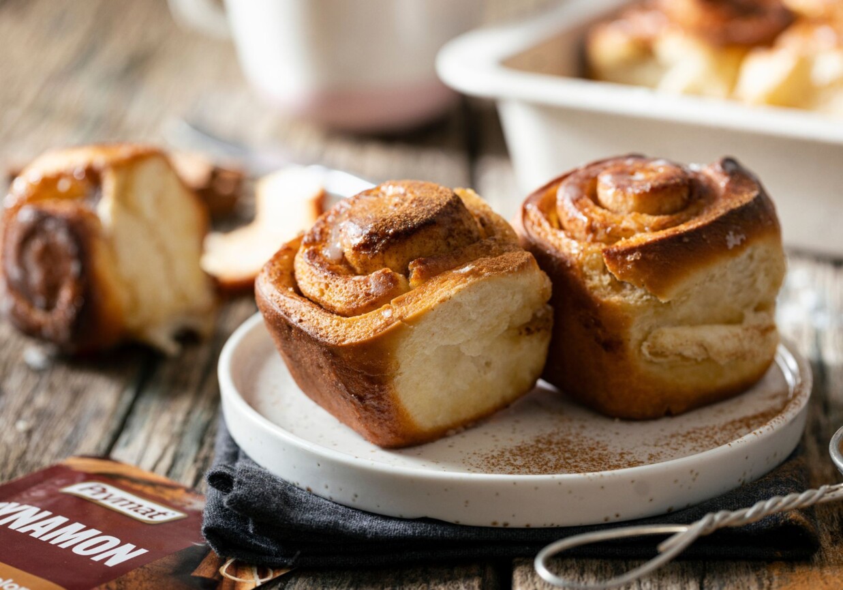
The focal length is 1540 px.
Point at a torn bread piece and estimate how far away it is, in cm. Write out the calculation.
Pixel: (267, 227)
Edges: (215, 277), (317, 174)
Size in the image = √((317 - 215)² + (277 - 174)²) = 145 px
Real size ≈ 6.0 cm
Depth = focal length · real size / size in the image = 1540 · 6.0 / 145 = 63.7 cm
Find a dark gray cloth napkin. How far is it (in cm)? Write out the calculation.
Pixel: (375, 537)
Edges: (206, 521), (818, 533)
Size in the image = √((818 - 206)² + (533 - 521)²) = 612 px
Real size ≈ 16.3 cm
Depth = focal length · real size / size in the image = 1540 · 16.3 / 612 = 41.0 cm
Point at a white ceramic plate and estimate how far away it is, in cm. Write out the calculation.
Pixel: (514, 449)
Edges: (236, 440), (784, 458)
Size in the image = √((784 - 236)² + (458 - 440)²) = 548 px
Real size ≈ 15.2 cm
Depth = focal length · real size / size in the image = 1540 · 15.2 / 548 = 42.7 cm
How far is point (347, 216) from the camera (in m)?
0.44
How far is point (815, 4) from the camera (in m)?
0.70
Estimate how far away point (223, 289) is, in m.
0.60
